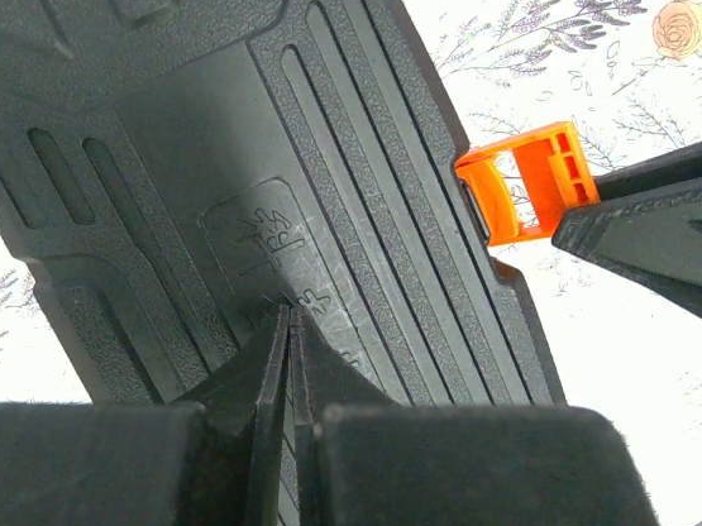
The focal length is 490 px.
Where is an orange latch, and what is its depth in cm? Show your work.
Pixel: (554, 171)
Endpoints: (479, 204), (587, 167)
Span in the image = sqrt((587 - 479)**2 + (204 - 167)**2) = 114 px
Real span ~ 3.4 cm
Depth = focal length * real span / span in the image = 490 * 3.4 / 114 = 14.6 cm
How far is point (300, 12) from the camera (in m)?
0.14
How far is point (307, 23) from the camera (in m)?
0.14
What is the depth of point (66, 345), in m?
0.14
